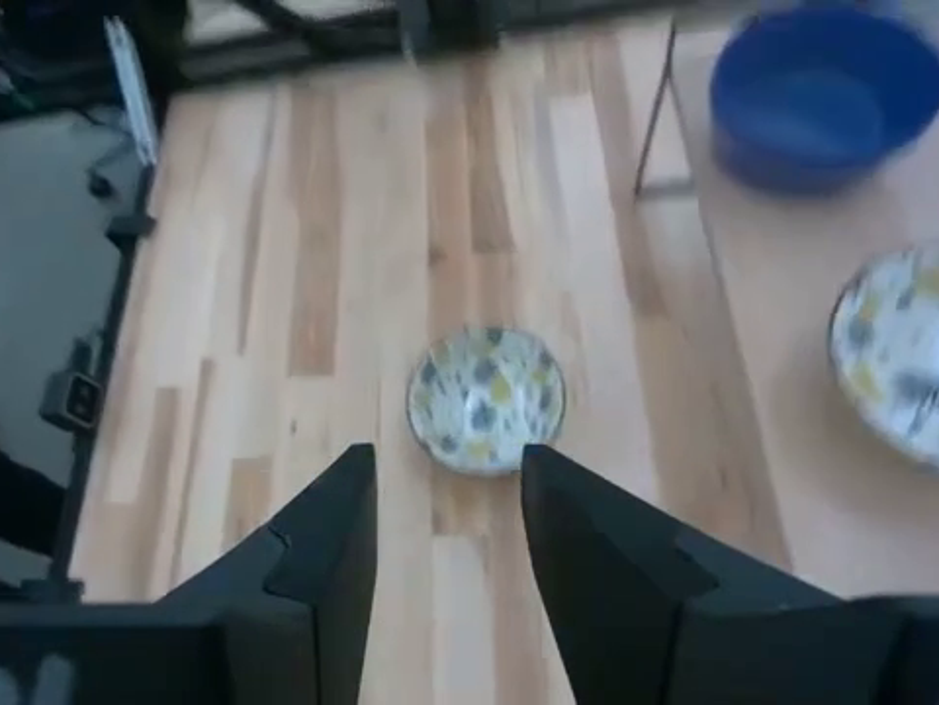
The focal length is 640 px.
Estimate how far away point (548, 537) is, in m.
0.09
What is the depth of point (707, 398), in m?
0.50
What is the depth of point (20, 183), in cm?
194.2
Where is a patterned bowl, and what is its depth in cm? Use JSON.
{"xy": [488, 380], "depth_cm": 52.5}
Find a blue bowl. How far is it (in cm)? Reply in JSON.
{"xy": [830, 79], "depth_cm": 40.1}
